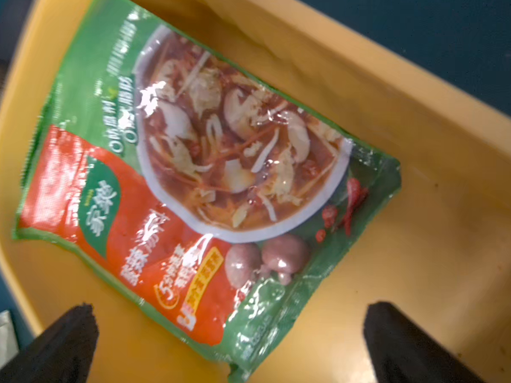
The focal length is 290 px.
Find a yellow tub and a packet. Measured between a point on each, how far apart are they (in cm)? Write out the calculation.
Yellow tub: pixel (494, 250), depth ~ 10.8 cm
Packet: pixel (204, 190), depth ~ 12.4 cm
Gap across the image ~ 11.2 cm
Depth gap = 12.4 - 10.8 = 1.6 cm
Straight-line distance = sqrt(gap across the image**2 + depth gap**2) = sqrt(11.2**2 + 1.6**2) = 11.3 cm
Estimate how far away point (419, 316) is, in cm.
11.8
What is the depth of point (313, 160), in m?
0.109
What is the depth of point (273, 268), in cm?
11.6
